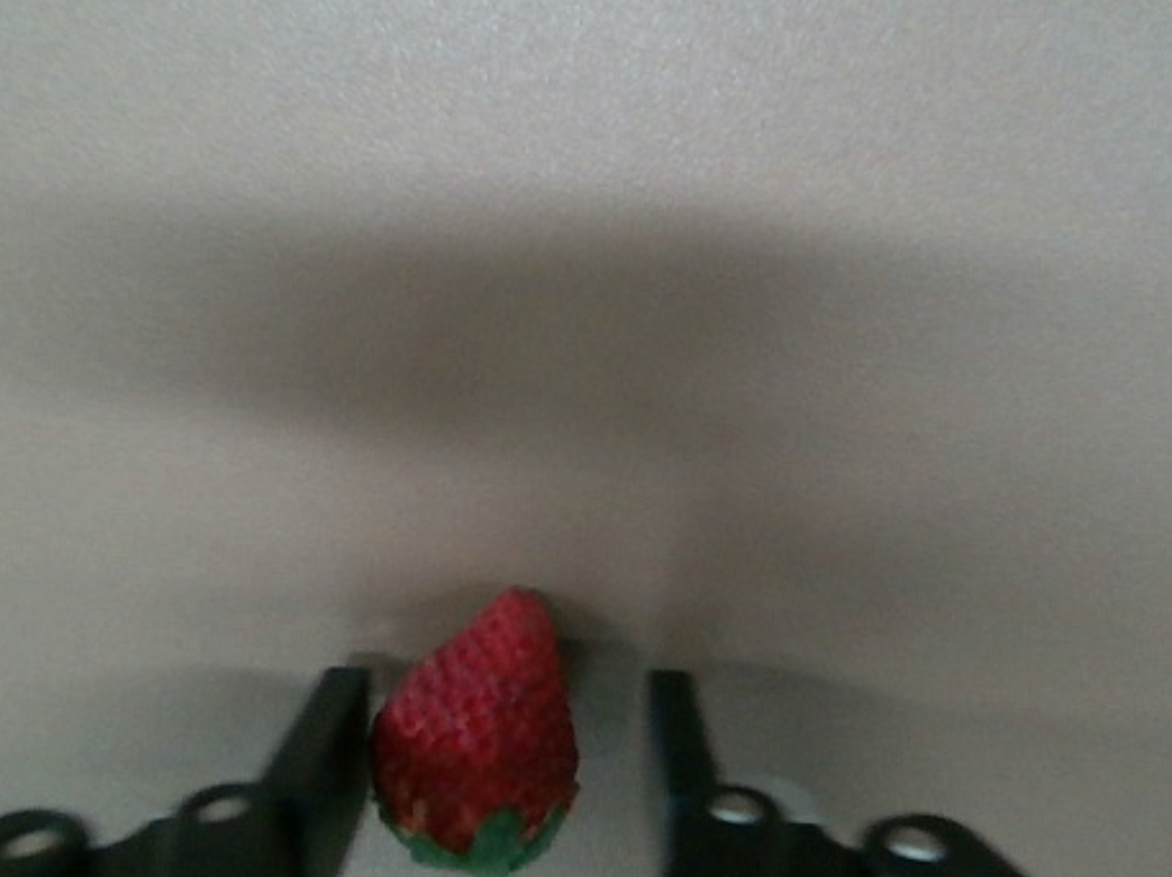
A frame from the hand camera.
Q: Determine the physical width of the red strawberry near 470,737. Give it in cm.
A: Close to 2.7 centimetres.
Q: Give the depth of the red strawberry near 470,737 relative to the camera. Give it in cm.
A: Close to 13.0 centimetres.
